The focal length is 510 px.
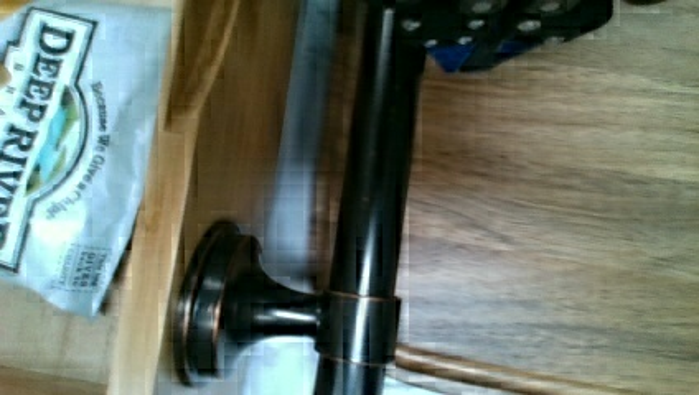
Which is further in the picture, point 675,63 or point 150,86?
point 675,63

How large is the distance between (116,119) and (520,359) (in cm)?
18.8

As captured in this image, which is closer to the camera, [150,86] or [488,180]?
[150,86]

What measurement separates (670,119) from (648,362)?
10.5cm

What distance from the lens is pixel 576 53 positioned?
0.229 m

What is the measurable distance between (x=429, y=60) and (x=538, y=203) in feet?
0.266

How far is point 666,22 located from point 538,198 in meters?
0.098

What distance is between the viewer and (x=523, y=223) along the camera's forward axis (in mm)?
222

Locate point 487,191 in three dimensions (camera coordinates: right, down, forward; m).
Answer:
(0.057, 0.000, 0.225)

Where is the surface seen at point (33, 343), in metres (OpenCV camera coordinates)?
(-0.139, 0.065, 0.218)

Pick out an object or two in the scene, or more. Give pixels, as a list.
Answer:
- handle (363, 204)
- chip bag (58, 140)

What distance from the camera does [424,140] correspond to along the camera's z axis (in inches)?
9.01

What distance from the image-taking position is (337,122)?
23.5 centimetres

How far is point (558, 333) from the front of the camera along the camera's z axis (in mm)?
216

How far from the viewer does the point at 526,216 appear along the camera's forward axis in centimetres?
22.3

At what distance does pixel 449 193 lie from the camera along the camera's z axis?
22.6cm

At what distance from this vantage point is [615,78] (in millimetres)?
226
